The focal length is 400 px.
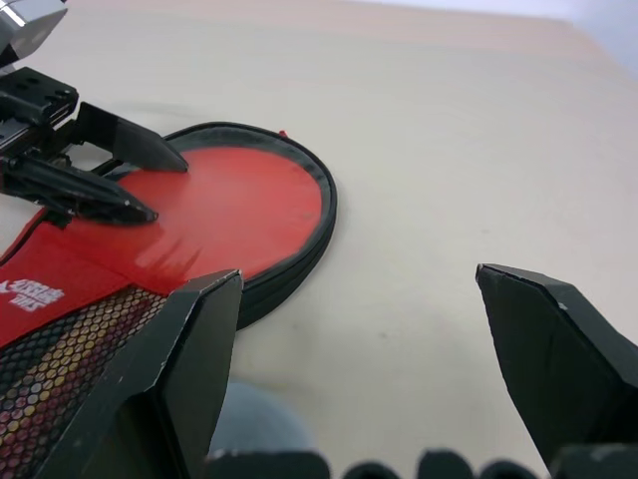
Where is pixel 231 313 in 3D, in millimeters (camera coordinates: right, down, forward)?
(-20, 18, 96)

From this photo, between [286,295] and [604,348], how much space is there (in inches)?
5.98

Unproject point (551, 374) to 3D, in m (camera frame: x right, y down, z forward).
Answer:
(0.044, 0.025, 0.072)

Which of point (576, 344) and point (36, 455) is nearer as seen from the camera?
point (576, 344)

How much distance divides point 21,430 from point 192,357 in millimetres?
119

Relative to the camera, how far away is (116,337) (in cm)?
16.7

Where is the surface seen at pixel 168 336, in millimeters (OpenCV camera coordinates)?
(-24, 16, 66)

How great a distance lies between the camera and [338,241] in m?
0.246

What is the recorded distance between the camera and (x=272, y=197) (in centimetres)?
24.5

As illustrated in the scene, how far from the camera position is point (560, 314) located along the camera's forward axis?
6.9cm

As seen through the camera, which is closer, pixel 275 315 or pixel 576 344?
pixel 576 344

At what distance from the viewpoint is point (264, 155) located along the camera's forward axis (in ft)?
0.913

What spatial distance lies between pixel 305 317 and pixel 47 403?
11.4 centimetres

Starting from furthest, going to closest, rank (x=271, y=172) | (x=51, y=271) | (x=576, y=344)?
(x=271, y=172)
(x=51, y=271)
(x=576, y=344)

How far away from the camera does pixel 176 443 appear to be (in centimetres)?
6.2

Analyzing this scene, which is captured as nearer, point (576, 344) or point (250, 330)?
point (576, 344)

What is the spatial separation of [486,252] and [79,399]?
218 millimetres

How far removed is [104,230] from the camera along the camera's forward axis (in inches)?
8.58

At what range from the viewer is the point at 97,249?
20.6 cm

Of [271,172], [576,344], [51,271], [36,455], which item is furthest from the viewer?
[271,172]

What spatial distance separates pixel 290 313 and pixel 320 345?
0.026 m

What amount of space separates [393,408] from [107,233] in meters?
0.174

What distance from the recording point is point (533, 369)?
0.255 ft
